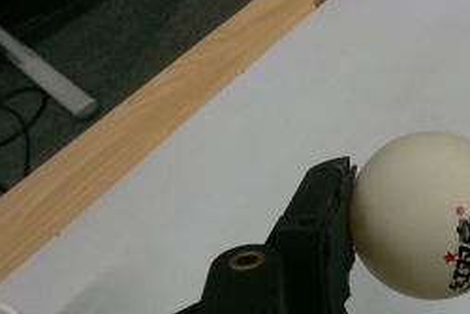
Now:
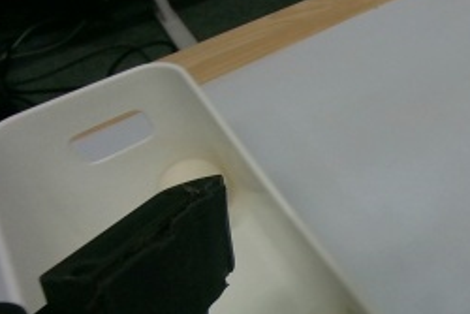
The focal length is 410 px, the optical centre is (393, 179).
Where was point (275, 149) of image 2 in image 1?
[169, 294]
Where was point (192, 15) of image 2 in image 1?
[54, 48]
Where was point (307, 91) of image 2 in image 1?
[189, 206]
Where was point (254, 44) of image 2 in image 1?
[118, 144]
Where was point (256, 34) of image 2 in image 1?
[117, 130]
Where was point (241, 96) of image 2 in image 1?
[115, 232]
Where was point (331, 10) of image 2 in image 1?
[197, 77]
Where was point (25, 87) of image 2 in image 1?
out of view
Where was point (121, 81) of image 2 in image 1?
out of view
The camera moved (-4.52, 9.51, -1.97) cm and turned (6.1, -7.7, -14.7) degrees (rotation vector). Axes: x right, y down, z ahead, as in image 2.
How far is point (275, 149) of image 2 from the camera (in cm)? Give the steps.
Same point in image 1: (169, 294)
Lens distortion: small
Without the rotation = (169, 294) rotated by (-6.1, 7.7, 14.7) degrees = (205, 280)
Disparity in y = 280 − 149 = 131 px
Pixels from centre = 280 − 179 = 101 px
Depth = (focal length × move down − pixels from centre × move ahead) ÷ disparity = (410 × 9.51 − 101 × (-1.97)) ÷ 131 = (3899.1 − (-198.97)) ÷ 131 = 4098.07 ÷ 131 = 31.3 cm
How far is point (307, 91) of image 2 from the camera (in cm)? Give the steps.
Same point in image 1: (189, 206)
Lens distortion: small
Without the rotation = (189, 206) rotated by (-6.1, 7.7, 14.7) degrees = (247, 204)
Disparity in y = 204 − 91 = 113 px
Pixels from centre = 204 − 179 = 25 px
Depth = (focal length × move down − pixels from centre × move ahead) ÷ disparity = (410 × 9.51 − 25 × (-1.97)) ÷ 113 = (3899.1 − (-49.25)) ÷ 113 = 3948.35 ÷ 113 = 34.9 cm
